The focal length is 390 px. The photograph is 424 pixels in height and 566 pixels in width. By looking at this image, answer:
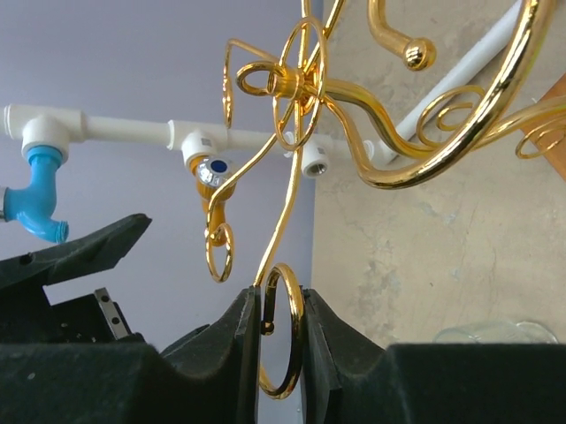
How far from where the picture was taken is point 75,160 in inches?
23.65

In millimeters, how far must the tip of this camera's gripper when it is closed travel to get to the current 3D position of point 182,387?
109

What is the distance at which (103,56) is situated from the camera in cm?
61.0

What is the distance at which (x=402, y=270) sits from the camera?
0.55 m

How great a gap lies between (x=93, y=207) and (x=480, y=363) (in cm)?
66.5

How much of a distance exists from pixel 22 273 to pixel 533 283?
453 millimetres

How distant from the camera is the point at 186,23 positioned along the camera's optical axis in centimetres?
66.4

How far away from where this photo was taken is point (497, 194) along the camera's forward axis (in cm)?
42.6

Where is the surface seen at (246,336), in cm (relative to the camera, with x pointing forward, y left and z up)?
(8.9, 0.9, -2.9)

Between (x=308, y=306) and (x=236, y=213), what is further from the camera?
(x=236, y=213)

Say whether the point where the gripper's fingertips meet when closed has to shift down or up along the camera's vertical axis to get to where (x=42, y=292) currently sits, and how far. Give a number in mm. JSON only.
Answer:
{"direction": "down", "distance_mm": 29}

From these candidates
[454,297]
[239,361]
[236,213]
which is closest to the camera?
[239,361]

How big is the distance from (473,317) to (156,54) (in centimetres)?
61.8

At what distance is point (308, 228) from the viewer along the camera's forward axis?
77.5cm

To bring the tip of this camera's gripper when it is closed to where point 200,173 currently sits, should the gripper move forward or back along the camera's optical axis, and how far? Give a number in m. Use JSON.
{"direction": "forward", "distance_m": 0.200}

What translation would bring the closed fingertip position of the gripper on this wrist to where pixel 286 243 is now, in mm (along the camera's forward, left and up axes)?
(613, -8, -34)

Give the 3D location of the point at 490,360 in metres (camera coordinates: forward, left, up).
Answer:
(0.032, -0.018, -0.013)

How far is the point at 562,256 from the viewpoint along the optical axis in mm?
364

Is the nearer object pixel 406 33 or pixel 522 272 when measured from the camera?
pixel 522 272

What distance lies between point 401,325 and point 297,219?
29.8 cm

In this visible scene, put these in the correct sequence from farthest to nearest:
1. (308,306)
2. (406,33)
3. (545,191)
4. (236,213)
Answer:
1. (236,213)
2. (406,33)
3. (545,191)
4. (308,306)

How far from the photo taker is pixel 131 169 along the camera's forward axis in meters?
0.64

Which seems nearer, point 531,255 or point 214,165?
point 214,165

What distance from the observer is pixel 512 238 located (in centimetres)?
40.8

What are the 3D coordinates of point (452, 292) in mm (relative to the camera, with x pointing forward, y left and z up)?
(475, -212, -101)

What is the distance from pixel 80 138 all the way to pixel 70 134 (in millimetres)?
11

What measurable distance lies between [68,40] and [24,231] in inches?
11.83
